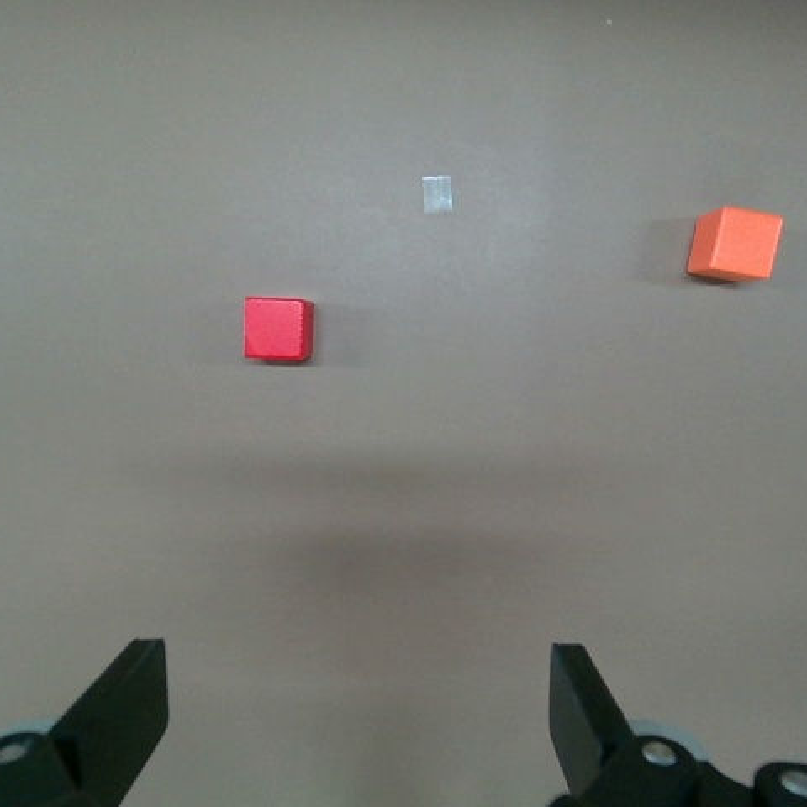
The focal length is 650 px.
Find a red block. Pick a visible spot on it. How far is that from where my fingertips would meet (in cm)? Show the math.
Where the fingertips would meet: pixel (361, 657), depth: about 16.4 cm
Red block: pixel (279, 323), depth: about 52.6 cm
Forward = object depth - fingertip depth = 52.6 - 16.4 = 36.2 cm
Right of the fingertips: about -8.8 cm
Down from the fingertips: about -13.3 cm
Straight-line distance = sqrt(forward^2 + right^2 + down^2) = sqrt(36.2^2 + (-8.8)^2 + (-13.3)^2) = 39.6 cm
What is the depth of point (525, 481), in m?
0.591
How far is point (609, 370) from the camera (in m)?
0.574
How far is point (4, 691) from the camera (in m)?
0.628
